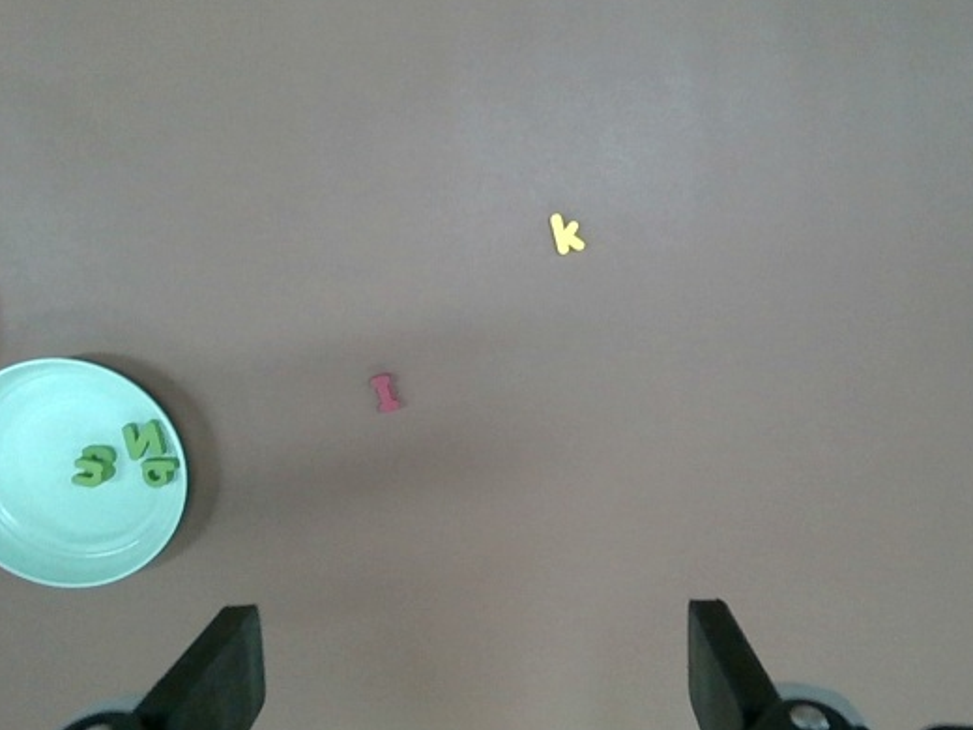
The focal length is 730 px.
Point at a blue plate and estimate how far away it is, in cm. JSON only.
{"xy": [19, 435], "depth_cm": 61.0}
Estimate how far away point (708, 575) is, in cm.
66.2
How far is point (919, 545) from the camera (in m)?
0.666
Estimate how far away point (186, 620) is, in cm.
64.9
